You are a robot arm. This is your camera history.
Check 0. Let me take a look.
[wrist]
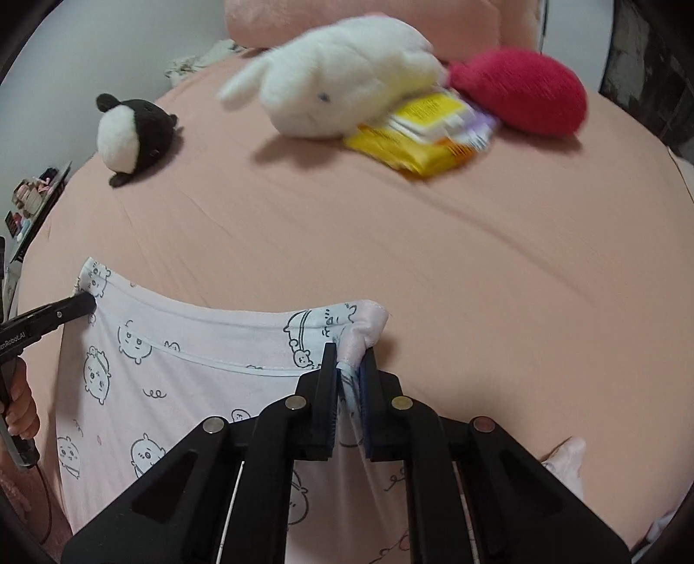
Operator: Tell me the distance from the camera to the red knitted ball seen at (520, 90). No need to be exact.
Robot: 168 millimeters.
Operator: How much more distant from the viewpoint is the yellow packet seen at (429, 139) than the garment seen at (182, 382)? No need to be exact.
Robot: 73 millimeters.
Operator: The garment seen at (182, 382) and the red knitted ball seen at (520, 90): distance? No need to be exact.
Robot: 364 millimeters.
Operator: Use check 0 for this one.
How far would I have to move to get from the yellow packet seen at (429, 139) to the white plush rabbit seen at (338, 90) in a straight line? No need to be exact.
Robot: 87 millimeters.
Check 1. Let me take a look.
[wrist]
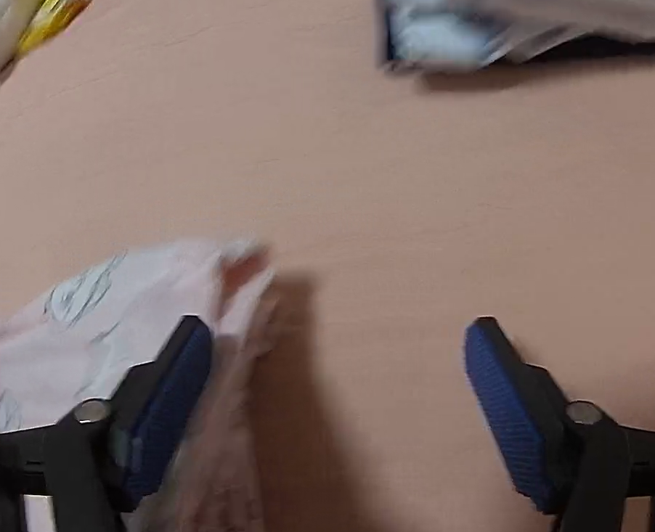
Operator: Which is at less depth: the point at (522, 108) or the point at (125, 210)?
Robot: The point at (522, 108).
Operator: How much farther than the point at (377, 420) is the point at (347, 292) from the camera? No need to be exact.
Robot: 27 millimeters.
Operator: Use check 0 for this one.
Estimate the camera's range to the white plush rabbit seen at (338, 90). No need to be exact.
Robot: 177 millimeters.
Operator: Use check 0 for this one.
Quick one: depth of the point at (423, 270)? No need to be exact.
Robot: 169 millimeters.
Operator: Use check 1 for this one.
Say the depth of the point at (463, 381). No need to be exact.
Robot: 162 millimeters.
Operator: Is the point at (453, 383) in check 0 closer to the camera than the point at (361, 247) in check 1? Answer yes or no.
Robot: Yes.
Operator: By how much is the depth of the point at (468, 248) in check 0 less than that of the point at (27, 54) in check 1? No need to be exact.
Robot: 288 millimeters.
